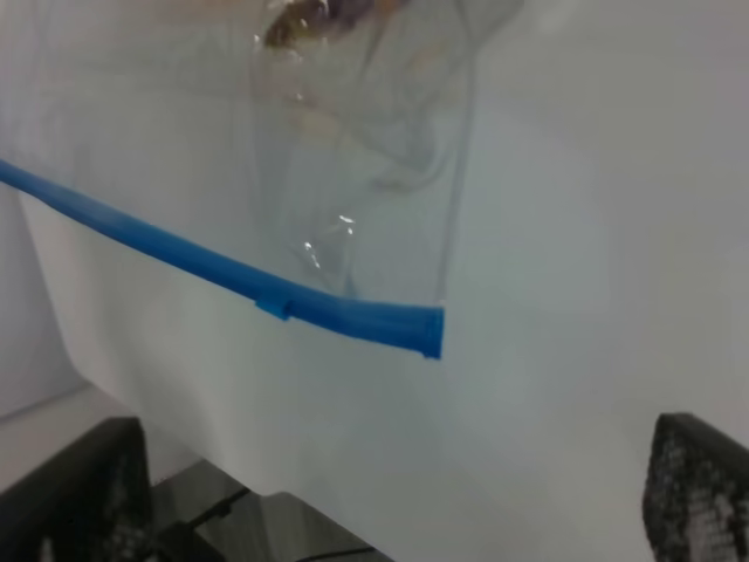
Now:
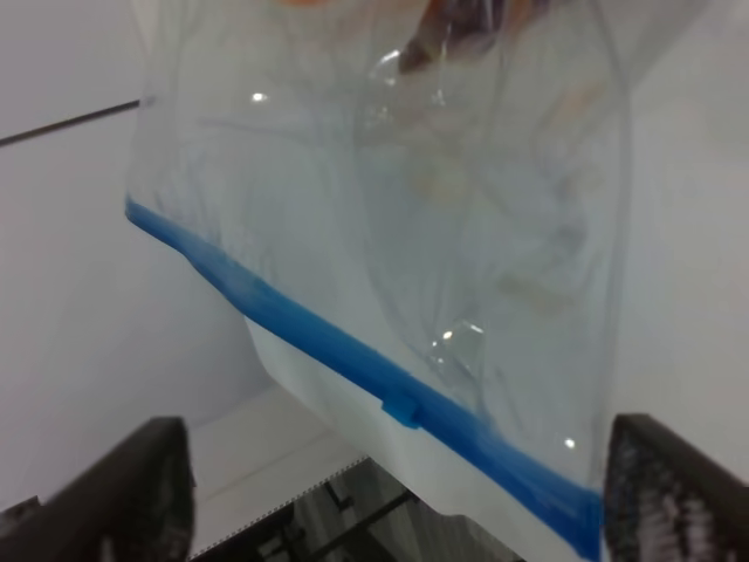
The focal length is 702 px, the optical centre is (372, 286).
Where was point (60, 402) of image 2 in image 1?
out of view
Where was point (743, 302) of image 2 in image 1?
[543, 249]
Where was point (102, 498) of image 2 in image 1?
on the gripper
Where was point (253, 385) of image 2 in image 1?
[54, 388]
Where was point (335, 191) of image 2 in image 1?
[181, 164]
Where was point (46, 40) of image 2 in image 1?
out of view
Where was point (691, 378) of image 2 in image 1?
[499, 320]
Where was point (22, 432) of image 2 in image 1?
out of view
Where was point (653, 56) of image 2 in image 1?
[487, 42]
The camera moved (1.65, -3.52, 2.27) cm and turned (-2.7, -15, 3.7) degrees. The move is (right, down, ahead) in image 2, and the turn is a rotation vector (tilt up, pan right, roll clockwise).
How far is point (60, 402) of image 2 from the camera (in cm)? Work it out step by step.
In image 1: out of view, so can't triangulate
Estimated depth ≈ 88.1 cm
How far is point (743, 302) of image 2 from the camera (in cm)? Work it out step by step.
In image 1: (543, 249)
Lens distortion: small
Corrected for the turn = (543, 249) rotated by (2.7, 15, -3.7) degrees = (753, 191)
Shift in y = 191 − 302 = -111 px
Pixels from centre = 191 − 286 = -95 px
Depth = (focal length × move down − pixels from centre × move ahead) ÷ shift = (702 × (-3.52) − (-95) × 2.27) ÷ (-111) = (-2471.04 − (-215.65)) ÷ (-111) = -2255.39 ÷ (-111) = 20.3 cm
